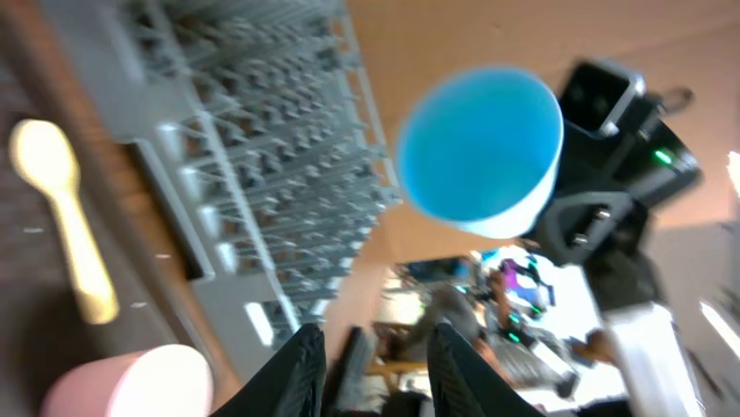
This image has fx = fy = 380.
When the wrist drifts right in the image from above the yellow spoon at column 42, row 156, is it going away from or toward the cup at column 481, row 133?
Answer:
toward
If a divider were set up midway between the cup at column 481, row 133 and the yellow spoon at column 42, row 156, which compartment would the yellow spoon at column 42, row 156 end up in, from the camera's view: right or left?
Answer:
left
